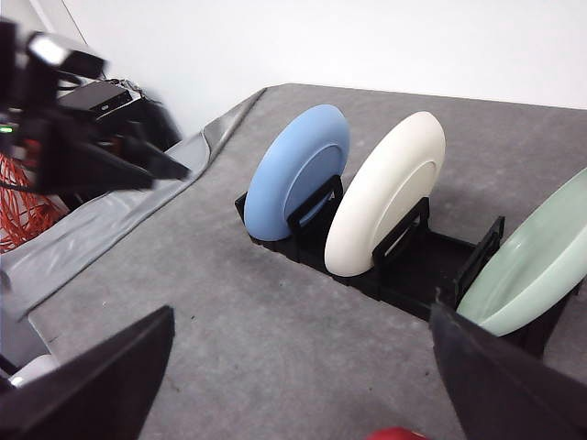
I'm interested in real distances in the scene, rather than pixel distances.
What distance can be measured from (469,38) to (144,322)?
2.534 feet

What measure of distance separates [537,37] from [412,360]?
546mm

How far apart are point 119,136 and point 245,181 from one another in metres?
0.39

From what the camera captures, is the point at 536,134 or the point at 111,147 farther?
the point at 536,134

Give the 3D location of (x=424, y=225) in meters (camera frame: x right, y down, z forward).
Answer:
(0.152, 0.009, 0.513)

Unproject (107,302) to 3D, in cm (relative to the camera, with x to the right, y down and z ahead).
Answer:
(-28.6, 12.4, 61.5)

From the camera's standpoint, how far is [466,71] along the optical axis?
761 millimetres

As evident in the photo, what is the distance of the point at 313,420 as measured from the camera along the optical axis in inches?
15.56

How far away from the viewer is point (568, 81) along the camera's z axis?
65.1cm

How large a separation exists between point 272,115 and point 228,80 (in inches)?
16.15

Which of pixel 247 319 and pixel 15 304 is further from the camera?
pixel 15 304

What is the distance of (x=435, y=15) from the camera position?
73.7 cm

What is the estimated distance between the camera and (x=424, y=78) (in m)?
0.83

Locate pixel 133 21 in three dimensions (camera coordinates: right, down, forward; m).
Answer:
(-0.602, -0.708, 1.495)

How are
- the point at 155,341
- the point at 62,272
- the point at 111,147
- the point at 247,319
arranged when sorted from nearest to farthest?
the point at 155,341
the point at 111,147
the point at 247,319
the point at 62,272

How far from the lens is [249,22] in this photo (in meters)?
1.08

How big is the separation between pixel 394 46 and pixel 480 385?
0.84m

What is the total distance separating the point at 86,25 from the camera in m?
1.80

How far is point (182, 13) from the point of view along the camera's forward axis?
1.26m

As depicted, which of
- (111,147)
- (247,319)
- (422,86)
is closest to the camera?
(111,147)

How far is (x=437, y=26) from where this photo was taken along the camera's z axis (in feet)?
2.45

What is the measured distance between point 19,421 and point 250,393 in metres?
0.40

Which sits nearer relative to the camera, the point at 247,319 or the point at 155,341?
the point at 155,341
